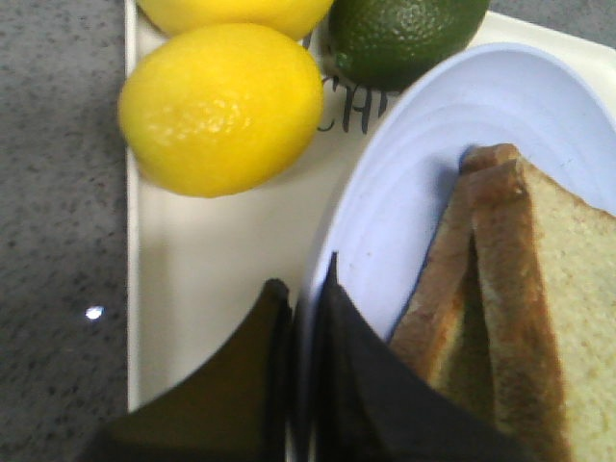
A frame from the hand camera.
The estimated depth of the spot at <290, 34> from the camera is 0.18 m.
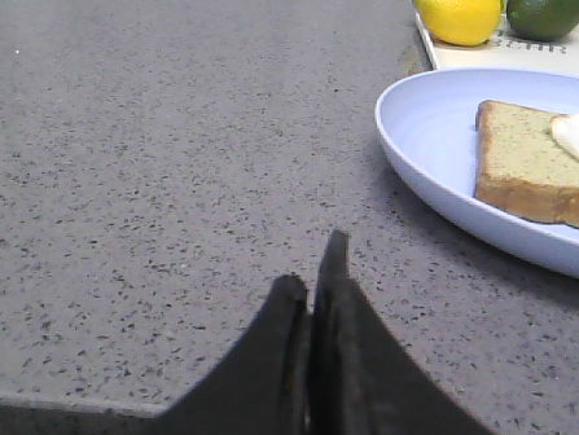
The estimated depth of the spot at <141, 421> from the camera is 0.19 m.
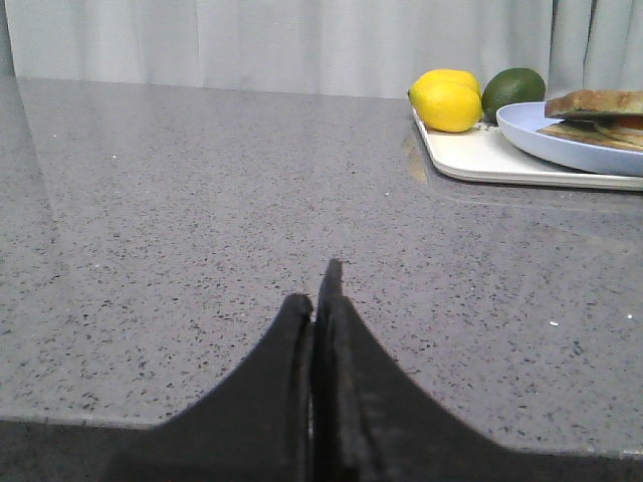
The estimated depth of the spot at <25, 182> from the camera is 0.40 m.
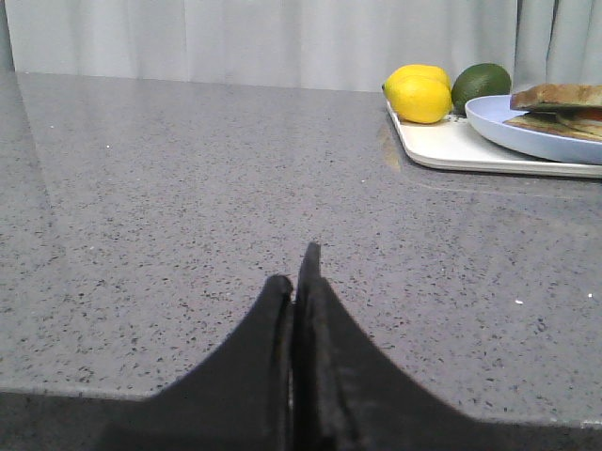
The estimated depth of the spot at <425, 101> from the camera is 0.55 m.
